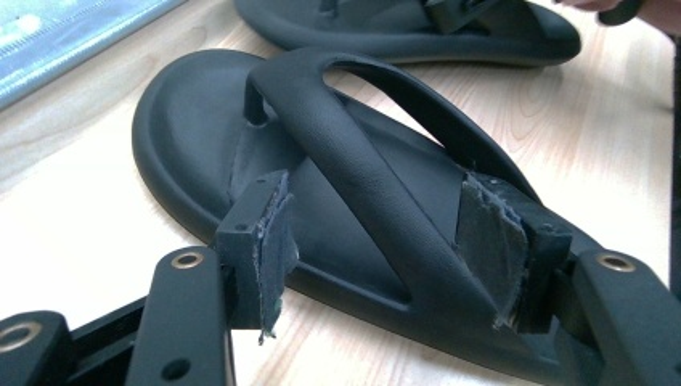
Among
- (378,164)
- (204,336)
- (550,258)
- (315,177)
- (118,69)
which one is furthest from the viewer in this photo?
(118,69)

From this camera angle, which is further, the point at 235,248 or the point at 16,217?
the point at 16,217

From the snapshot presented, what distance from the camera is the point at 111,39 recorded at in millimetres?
206

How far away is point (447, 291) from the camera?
141mm

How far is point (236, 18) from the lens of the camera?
24.8 cm

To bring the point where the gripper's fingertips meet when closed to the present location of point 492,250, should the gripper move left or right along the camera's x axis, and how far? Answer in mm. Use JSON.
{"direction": "right", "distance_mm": 28}

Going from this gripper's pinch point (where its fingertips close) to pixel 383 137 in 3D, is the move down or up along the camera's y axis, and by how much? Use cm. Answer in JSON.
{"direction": "up", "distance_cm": 3.7}

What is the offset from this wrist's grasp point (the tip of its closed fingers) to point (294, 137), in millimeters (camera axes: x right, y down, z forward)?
(-29, -29, 33)

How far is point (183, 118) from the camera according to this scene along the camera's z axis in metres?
0.177

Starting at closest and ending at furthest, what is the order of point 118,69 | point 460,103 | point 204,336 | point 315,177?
point 204,336 → point 315,177 → point 118,69 → point 460,103

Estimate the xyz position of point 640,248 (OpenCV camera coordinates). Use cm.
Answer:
(20.3, 3.8, 23.2)

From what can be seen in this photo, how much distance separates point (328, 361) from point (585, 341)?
0.112 m

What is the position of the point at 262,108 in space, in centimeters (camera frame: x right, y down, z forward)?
(-4.0, -4.4, 18.1)

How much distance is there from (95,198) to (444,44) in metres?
0.237

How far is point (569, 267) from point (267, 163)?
5.41 inches

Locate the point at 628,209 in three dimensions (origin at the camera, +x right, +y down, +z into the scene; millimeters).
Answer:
(208, 13, 248)

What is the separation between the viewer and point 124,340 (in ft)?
0.214

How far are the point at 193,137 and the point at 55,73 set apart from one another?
0.092m

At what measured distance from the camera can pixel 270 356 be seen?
0.150 meters

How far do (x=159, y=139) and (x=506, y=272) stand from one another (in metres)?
0.159

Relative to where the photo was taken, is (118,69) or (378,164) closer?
(378,164)

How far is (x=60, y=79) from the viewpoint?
0.626 ft

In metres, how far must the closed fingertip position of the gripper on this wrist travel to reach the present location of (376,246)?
0.049

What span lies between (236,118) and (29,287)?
116mm

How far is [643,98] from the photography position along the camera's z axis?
12.84 inches

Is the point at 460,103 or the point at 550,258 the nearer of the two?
the point at 550,258

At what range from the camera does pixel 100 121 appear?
185mm
